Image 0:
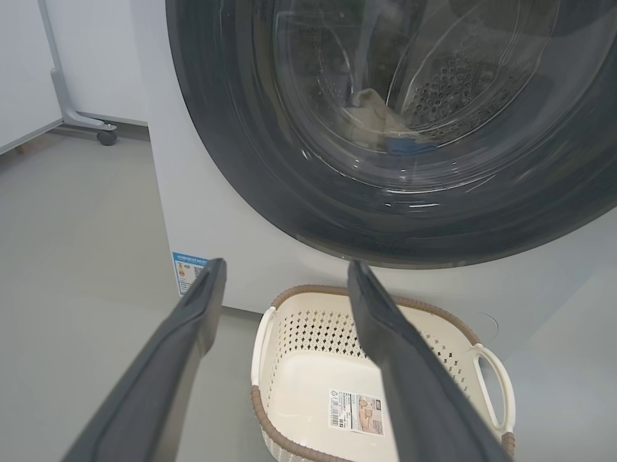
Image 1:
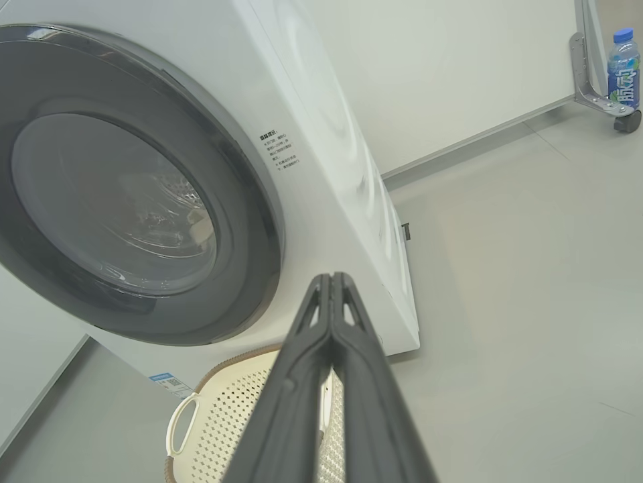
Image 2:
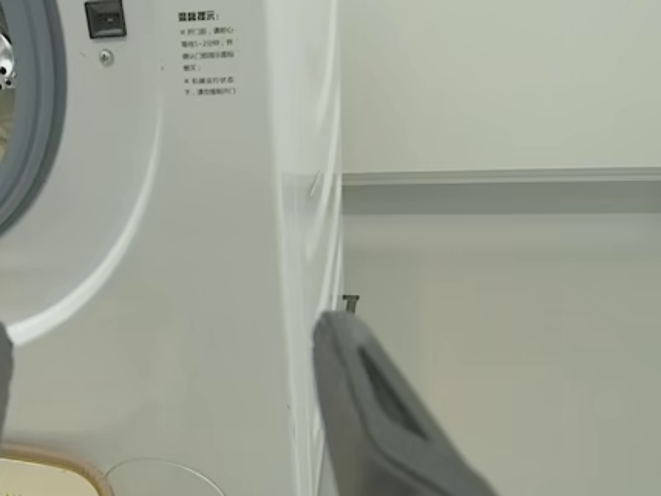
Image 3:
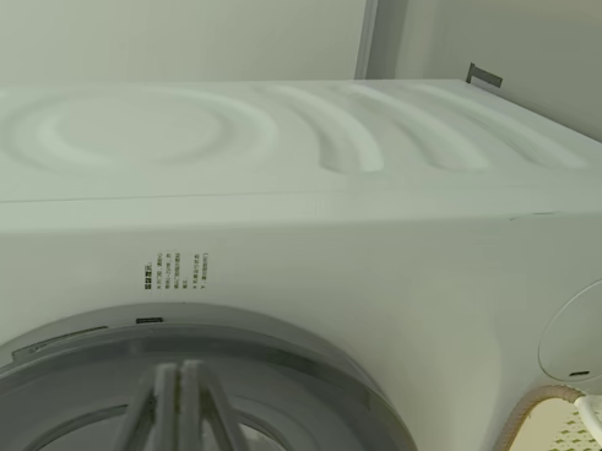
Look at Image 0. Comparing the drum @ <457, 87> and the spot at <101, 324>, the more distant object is the spot at <101, 324>.
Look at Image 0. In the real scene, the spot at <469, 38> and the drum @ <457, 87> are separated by 52 mm, point to point.
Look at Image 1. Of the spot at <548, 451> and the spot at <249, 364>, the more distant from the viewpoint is the spot at <249, 364>.
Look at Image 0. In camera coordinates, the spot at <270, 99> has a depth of 327 mm.
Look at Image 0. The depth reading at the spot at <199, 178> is 395 mm.
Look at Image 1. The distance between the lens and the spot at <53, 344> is 1205 mm.
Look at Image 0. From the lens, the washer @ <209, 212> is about 430 mm away.
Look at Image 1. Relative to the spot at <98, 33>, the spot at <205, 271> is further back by 203 mm.
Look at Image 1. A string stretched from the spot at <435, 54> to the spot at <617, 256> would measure 656 mm.
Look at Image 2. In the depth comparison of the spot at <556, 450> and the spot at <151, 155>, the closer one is the spot at <151, 155>.
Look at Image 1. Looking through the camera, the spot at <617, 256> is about 551 mm away.
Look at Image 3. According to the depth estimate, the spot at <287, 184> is 454 mm from the camera.
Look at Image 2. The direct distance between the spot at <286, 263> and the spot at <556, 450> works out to 424 mm.
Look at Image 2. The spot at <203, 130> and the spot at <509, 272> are 704 mm apart.
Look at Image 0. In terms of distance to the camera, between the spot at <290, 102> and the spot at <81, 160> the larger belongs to the spot at <81, 160>.
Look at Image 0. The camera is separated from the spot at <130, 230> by 724 mm.
